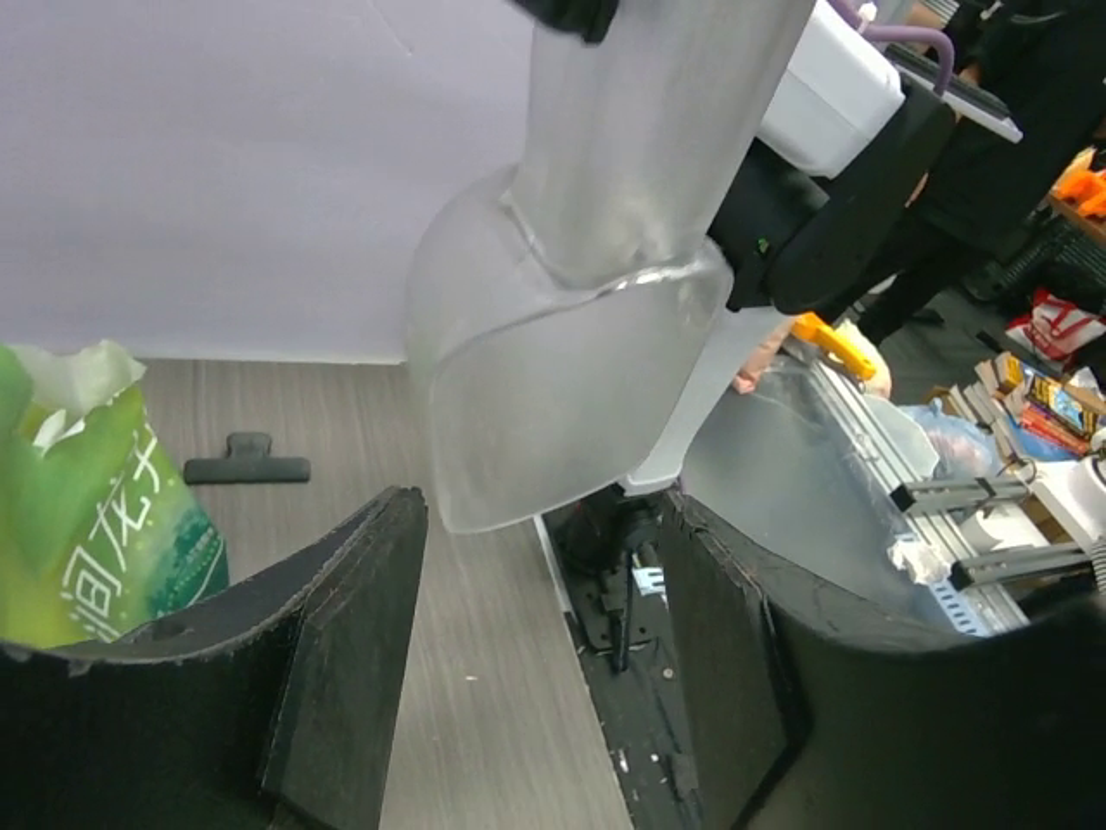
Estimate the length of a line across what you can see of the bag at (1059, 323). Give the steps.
Physical size ≈ 27.1 cm
Endpoints: (1043, 356), (1070, 301)
Apparent size = sqrt((1070 - 1043)^2 + (356 - 301)^2) = 61 px
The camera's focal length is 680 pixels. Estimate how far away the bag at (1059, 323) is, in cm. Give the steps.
Distance from the camera = focal length * physical size / apparent size = 680 * 27.1 / 61 = 302.1 cm
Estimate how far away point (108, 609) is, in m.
0.327
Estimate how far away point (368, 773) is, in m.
0.102
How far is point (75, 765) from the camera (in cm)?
4.4
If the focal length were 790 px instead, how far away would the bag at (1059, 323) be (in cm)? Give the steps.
Distance from the camera = focal length * physical size / apparent size = 790 * 27.1 / 61 = 351.0 cm
